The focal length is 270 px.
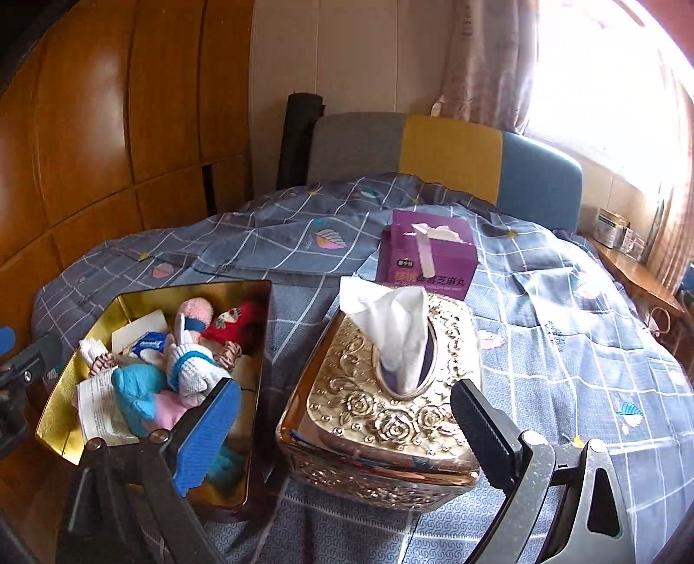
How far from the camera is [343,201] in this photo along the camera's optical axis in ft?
2.325

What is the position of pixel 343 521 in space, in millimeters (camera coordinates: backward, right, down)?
(-155, -1, 169)

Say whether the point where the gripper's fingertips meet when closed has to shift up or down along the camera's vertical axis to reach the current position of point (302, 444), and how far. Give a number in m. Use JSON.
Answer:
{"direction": "down", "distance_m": 0.038}

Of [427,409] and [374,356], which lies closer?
[427,409]

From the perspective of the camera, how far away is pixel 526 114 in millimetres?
694

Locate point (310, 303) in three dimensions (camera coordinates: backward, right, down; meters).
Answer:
(-0.381, -0.050, 0.000)

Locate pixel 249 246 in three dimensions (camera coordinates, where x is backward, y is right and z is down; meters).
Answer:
(-0.515, -0.195, -0.115)

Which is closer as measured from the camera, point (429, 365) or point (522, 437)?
point (522, 437)

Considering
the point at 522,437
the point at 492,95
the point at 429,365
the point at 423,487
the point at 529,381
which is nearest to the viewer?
the point at 522,437

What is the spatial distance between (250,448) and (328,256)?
403mm

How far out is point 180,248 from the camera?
562 mm

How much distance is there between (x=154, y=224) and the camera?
2.769 ft

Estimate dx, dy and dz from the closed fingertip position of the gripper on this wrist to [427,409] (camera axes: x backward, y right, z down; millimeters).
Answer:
(-5, 44, 22)

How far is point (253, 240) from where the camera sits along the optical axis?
0.522m

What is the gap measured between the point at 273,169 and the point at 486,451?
1.553 meters

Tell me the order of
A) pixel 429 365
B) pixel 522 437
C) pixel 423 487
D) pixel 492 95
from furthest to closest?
pixel 492 95, pixel 429 365, pixel 423 487, pixel 522 437

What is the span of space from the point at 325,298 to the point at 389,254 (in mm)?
139

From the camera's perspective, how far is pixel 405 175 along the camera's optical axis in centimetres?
87.3

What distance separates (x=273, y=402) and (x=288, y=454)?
117 mm

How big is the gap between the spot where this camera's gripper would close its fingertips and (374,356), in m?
0.038

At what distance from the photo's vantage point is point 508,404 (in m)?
0.248

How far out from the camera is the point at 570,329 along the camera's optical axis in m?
0.351

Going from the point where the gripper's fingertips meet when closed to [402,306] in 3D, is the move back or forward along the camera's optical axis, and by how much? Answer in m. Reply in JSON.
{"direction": "forward", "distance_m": 0.020}

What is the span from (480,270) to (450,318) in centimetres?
40.5

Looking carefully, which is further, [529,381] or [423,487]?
[529,381]

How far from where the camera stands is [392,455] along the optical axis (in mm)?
115

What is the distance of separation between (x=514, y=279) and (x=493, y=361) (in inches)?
11.15
